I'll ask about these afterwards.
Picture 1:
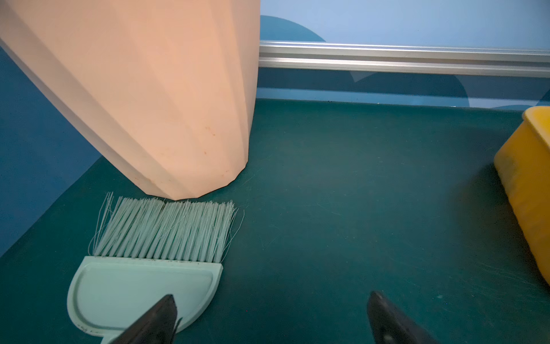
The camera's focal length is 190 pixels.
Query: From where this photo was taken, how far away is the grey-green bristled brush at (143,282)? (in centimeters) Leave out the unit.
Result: 14.9
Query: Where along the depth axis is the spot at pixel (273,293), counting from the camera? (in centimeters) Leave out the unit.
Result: 15.3
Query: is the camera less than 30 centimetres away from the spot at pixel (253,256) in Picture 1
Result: Yes
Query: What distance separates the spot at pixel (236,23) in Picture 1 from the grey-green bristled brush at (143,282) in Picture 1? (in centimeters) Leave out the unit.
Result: 18.6
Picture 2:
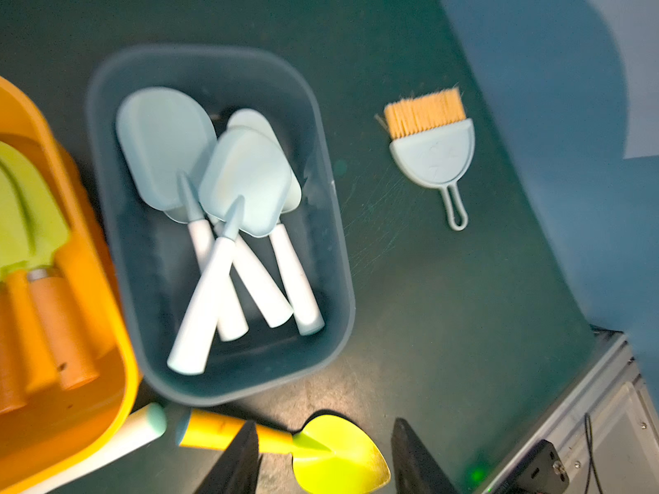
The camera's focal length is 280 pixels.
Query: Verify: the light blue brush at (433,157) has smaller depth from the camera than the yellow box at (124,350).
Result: No
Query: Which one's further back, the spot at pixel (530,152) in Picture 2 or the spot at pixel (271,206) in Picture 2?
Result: spot at pixel (530,152) in Picture 2
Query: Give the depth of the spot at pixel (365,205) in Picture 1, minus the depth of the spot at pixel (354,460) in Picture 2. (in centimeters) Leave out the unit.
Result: -6.8
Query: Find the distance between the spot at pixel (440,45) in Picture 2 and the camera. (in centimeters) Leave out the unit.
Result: 35.6
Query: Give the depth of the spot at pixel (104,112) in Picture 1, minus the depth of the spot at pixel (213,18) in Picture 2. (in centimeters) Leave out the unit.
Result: -15.1
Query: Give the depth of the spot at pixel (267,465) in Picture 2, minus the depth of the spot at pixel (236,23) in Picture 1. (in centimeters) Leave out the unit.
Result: 13.2
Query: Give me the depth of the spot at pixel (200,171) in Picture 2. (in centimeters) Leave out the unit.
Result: 23.0
